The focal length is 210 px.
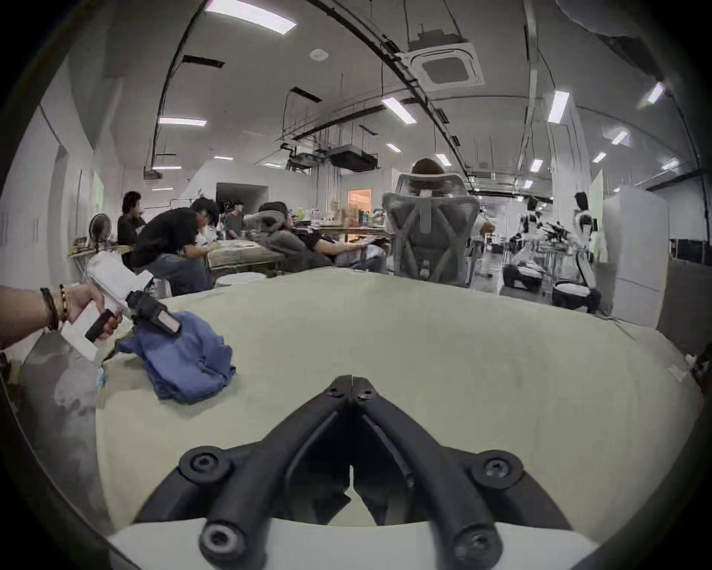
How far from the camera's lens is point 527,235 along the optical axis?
8.534ft

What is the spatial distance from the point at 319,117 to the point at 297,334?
7.10 m

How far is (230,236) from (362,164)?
16.474ft

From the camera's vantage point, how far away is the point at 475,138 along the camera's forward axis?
505.1 centimetres

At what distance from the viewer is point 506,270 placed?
9.444ft

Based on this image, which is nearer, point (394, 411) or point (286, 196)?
point (394, 411)

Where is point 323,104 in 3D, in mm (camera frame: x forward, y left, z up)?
(4673, 959, 5283)

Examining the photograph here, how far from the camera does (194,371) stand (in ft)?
0.76

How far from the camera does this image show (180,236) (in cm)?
112.9

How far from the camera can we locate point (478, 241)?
126.0cm

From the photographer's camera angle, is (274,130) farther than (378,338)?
Yes

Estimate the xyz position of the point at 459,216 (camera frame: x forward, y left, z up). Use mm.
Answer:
(919, -505, 337)

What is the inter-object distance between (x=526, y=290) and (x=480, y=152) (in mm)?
5631

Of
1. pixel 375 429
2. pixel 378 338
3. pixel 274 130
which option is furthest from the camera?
pixel 274 130

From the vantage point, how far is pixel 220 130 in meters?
4.55

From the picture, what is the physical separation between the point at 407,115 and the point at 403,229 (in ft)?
13.59

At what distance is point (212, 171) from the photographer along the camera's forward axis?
4785 millimetres

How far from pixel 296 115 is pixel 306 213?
15.430 ft

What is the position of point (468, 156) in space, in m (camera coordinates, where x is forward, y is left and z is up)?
(5.931, -4.010, 4.566)

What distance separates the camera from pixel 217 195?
4.96 meters

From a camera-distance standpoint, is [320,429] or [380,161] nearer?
[320,429]

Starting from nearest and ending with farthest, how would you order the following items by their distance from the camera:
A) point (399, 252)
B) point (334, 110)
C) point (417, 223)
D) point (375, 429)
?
1. point (375, 429)
2. point (417, 223)
3. point (399, 252)
4. point (334, 110)

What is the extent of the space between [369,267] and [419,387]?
1.46 meters
